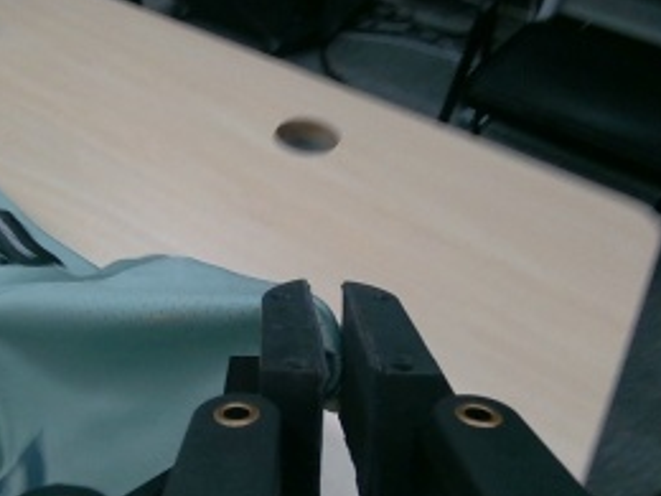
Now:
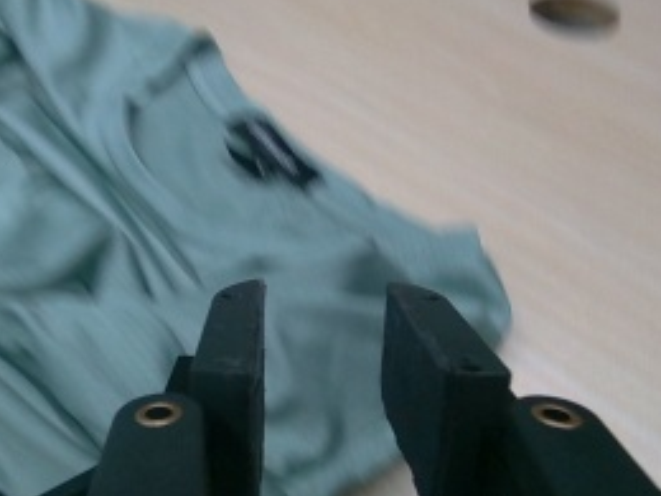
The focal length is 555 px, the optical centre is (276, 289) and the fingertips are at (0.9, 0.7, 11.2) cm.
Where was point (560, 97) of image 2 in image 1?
[288, 202]
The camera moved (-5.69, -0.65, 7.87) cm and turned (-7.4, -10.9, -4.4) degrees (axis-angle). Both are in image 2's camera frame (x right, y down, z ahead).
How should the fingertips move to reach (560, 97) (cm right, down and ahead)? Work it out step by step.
Same point in image 1: (288, 202)
Lens distortion: small
Without the rotation = (288, 202) rotated by (7.4, 10.9, 4.4) degrees = (407, 129)
Disparity in x = 407 - 560 = -153 px
Pixels from centre = 407 - 276 = 131 px
Depth = (focal length * move right - pixels from centre * move ahead) / disparity = (555 * (-5.69) - 131 * 7.87) / (-153) = (-3157.95 - 1030.97) / (-153) = -4188.92 / (-153) = 27.4 cm
Right of the camera: about 14.2 cm
Down from the camera: about -9.5 cm
From the fingertips = (right, down, depth) - fingertips = (14.2, -9.5, 27.4) - (0.9, 0.7, 11.2) = (13.3, -10.2, 16.2) cm
Would the fingertips close on that exact spot? no
